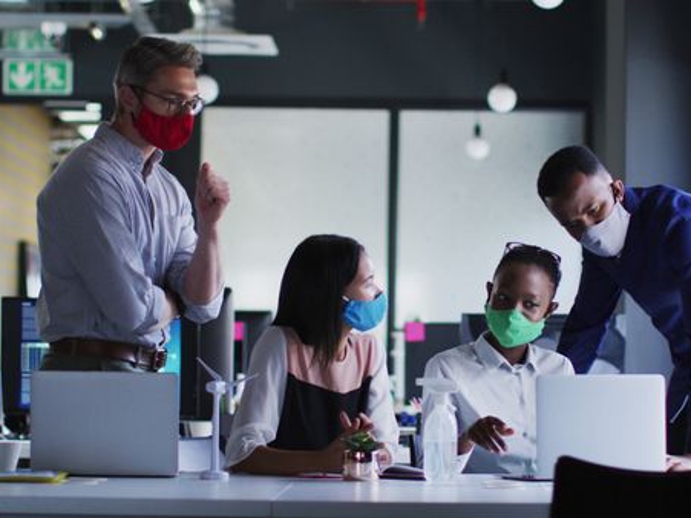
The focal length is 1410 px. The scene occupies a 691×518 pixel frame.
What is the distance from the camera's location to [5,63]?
927 cm

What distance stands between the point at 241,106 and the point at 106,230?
20.8 feet

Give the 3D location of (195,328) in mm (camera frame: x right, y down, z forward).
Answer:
(-448, 208, 4236)

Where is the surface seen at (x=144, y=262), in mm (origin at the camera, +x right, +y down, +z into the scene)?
(-427, 8, 3023)

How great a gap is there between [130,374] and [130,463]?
0.60 feet

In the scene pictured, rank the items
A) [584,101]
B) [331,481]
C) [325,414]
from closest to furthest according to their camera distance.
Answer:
[331,481], [325,414], [584,101]

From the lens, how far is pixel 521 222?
905 centimetres

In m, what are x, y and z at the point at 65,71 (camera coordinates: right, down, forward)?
(-1.80, -1.20, 9.13)

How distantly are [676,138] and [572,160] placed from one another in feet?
13.2

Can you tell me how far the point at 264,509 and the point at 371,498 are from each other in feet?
0.59

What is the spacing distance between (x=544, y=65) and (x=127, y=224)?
645 cm

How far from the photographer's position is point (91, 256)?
284cm

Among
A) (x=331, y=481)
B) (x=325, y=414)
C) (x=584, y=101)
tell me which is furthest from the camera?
(x=584, y=101)

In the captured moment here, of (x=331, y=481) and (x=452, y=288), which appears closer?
(x=331, y=481)

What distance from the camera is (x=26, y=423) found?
4.96 meters

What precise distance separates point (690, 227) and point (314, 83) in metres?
6.20

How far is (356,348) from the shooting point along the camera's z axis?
3302mm

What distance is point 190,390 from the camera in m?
4.28

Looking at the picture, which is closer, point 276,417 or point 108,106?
point 276,417

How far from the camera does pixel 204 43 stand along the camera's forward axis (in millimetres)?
8430

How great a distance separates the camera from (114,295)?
9.20ft

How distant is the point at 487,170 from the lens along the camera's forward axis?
30.0 feet

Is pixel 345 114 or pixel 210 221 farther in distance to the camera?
pixel 345 114
